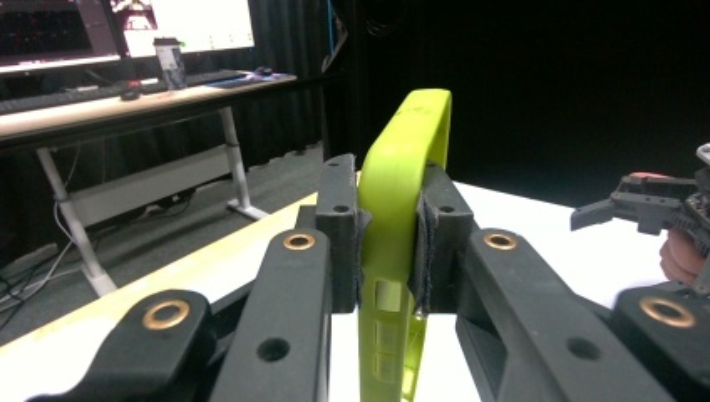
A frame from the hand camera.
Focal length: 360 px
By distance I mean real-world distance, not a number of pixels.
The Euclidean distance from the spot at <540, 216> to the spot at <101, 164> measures 183.0 centimeters.
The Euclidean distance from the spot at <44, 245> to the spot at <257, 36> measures 157.1 centimeters.
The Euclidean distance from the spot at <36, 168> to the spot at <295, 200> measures 117.9 centimeters.
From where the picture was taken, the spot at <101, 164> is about 165.6 centimeters away.
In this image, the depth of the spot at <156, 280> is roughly 47.8 centimeters.
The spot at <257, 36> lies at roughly 219.7 centimeters from the camera.
